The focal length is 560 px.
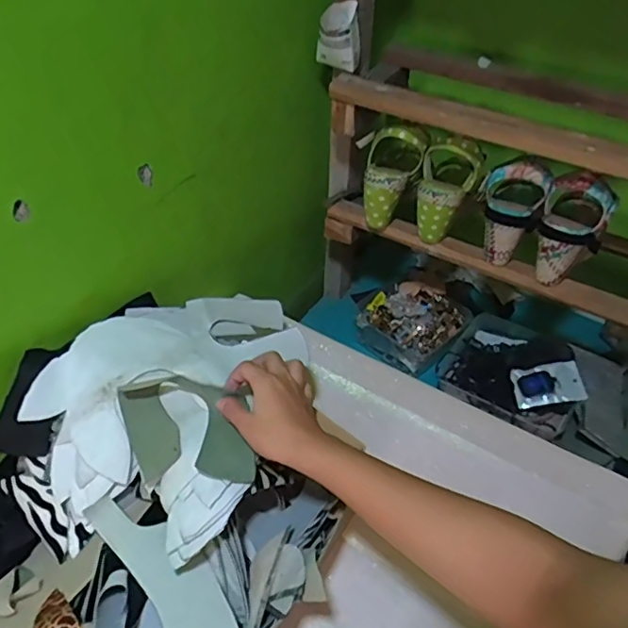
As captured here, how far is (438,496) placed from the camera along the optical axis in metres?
0.427

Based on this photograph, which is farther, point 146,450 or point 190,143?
point 190,143

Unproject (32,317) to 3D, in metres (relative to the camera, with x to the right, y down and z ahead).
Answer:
(-0.282, 0.003, 0.557)

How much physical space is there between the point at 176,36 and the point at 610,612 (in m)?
0.630

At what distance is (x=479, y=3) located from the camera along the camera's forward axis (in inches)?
39.83

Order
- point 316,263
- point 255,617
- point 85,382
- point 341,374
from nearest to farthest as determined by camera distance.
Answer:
point 255,617 < point 85,382 < point 341,374 < point 316,263

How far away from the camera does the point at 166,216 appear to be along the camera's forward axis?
68.9 cm

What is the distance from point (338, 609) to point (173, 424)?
0.813 feet

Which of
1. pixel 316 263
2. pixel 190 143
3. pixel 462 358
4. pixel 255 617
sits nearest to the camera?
pixel 255 617

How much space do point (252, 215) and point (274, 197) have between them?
0.189 ft

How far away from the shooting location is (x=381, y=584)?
0.575 m

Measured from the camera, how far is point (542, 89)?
778 mm

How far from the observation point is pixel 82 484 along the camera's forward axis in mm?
532

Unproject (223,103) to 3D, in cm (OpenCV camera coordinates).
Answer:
(-11.6, -26.9, 71.1)

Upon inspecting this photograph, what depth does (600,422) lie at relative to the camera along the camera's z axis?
2.733ft

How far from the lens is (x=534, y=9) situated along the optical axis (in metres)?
0.885

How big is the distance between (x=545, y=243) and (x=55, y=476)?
2.064 feet

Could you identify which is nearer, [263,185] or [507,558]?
[507,558]

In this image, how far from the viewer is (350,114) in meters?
0.777

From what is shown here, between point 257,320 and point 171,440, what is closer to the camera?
point 171,440

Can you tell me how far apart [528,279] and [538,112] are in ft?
0.870

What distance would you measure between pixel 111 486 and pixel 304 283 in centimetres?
57.2

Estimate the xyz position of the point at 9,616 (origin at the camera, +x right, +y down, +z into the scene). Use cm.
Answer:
(-26.3, 26.2, 48.2)
